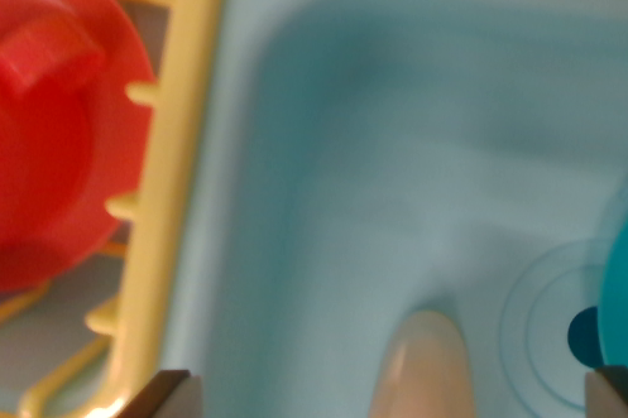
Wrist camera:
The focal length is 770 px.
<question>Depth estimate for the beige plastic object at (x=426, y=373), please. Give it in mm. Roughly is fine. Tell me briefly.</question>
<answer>Somewhere near 185 millimetres.</answer>
